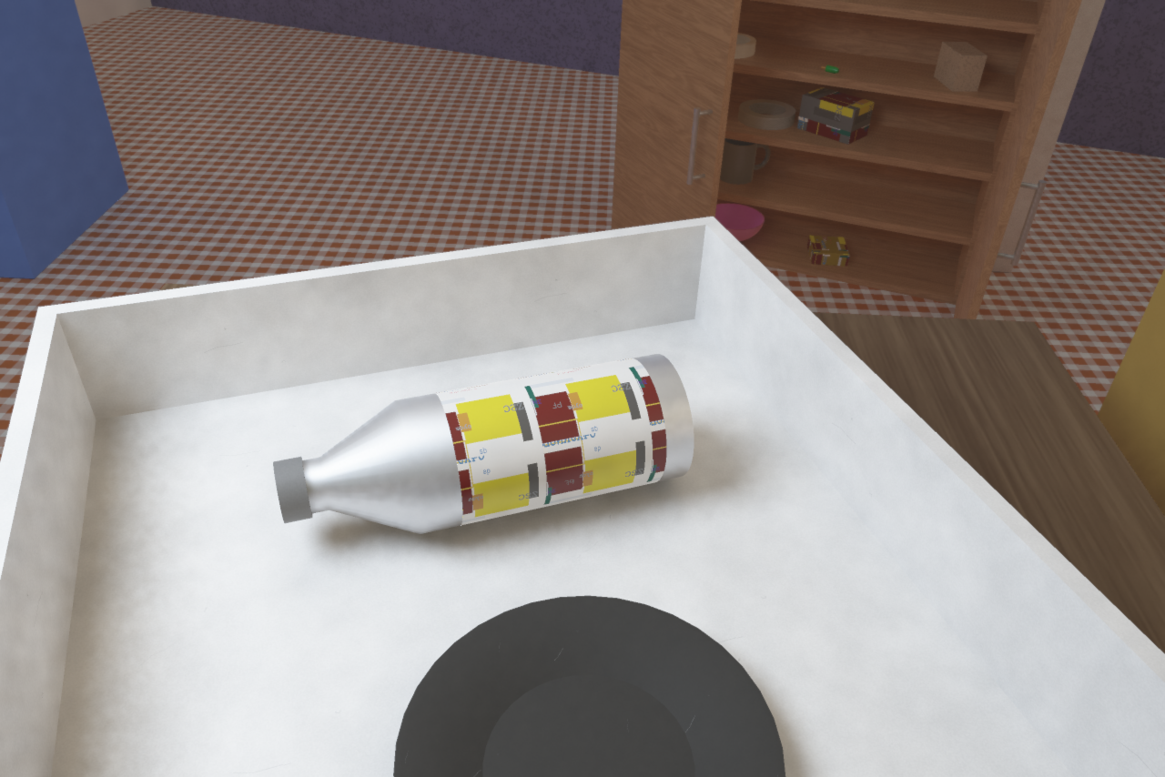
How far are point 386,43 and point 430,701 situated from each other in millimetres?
3229

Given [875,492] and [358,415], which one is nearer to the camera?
[875,492]

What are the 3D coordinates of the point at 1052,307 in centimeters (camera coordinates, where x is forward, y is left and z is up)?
(186.5, -96.2, 16.7)

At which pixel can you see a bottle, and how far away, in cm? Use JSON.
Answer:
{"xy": [501, 449], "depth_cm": 43.0}

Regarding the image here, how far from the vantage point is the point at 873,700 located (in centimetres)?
38.8

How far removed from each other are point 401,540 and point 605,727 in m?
0.145

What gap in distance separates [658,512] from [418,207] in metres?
1.806

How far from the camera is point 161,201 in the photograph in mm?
2151

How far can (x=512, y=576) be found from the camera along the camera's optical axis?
17.28 inches

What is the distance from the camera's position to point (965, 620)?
410mm

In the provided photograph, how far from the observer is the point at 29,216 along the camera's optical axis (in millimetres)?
1816

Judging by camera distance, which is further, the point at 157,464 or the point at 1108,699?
the point at 157,464

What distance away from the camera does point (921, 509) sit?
16.78 inches

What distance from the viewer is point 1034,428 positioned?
54.8 centimetres

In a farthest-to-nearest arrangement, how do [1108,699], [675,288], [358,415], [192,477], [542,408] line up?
[675,288] → [358,415] → [192,477] → [542,408] → [1108,699]

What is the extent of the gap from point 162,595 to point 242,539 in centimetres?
4.5

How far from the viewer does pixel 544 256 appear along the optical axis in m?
0.563

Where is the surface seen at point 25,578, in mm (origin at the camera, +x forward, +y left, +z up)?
(364, 222, -76)
